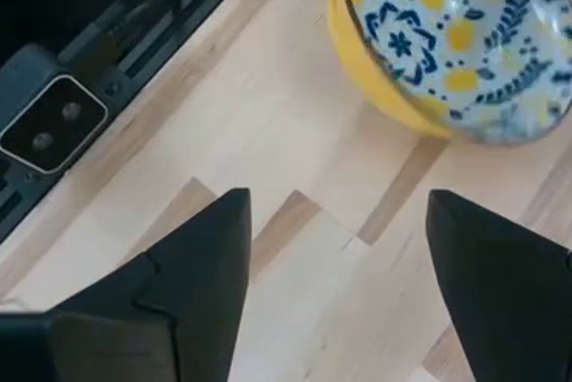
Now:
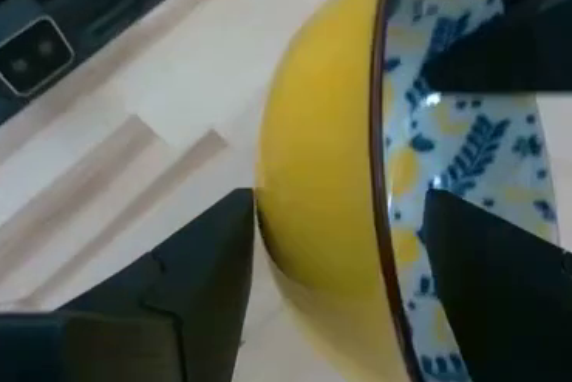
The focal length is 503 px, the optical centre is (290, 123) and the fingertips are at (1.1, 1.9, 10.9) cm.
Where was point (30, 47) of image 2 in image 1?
[50, 115]
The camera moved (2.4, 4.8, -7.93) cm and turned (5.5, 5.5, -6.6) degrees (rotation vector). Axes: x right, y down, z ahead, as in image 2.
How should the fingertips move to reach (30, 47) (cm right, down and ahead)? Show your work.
In image 1: (50, 115)
Lens distortion: small
With the camera's turn undone = (50, 115) rotated by (-5.5, -5.5, 6.6) degrees = (-13, 132)
Parallax in y = 132 - 47 = 85 px
Pixels from centre = 132 - 123 = 9 px
Depth = (focal length × move down - pixels from centre × move ahead) / parallax = (503 × 4.8 - 9 × (-7.93)) / 85 = (2414.4 - (-71.37)) / 85 = 2485.77 / 85 = 29.2 cm
Right of the camera = (x - centre x) × depth / focal length = (30 - 290) × 29.2 / 503 = -15.1 cm
Down from the camera = (y - centre y) × depth / focal length = (47 - 123) × 29.2 / 503 = -4.4 cm
Offset = (right, down, depth) - fingertips = (-15.1, -4.4, 29.2) - (1.1, 1.9, 10.9) = (-16.2, -6.3, 18.3) cm
Between the fingers? no
